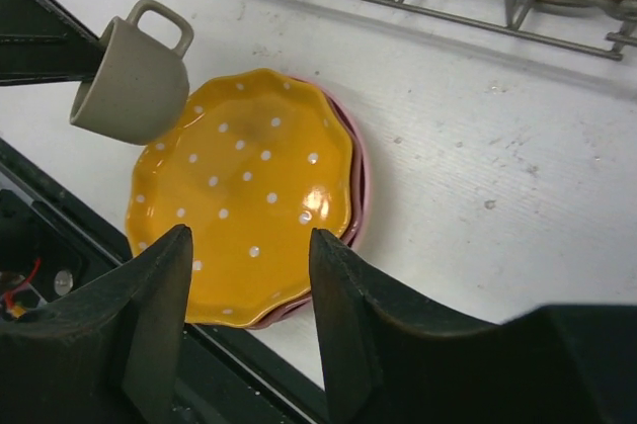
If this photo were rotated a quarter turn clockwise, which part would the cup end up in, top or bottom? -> top
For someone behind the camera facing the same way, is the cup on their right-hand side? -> no
